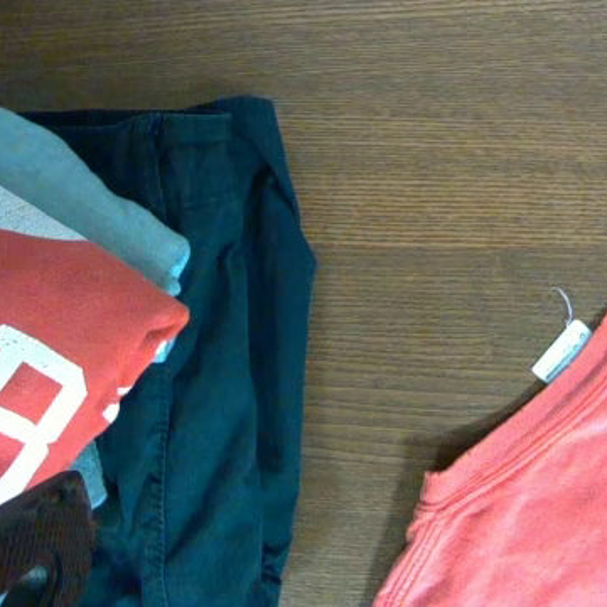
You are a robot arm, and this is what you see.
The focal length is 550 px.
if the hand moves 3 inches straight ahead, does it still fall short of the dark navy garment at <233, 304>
Yes
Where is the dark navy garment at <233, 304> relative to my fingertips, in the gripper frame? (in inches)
Left by 2.2 inches, down by 1.4 inches and forward by 5.9 inches
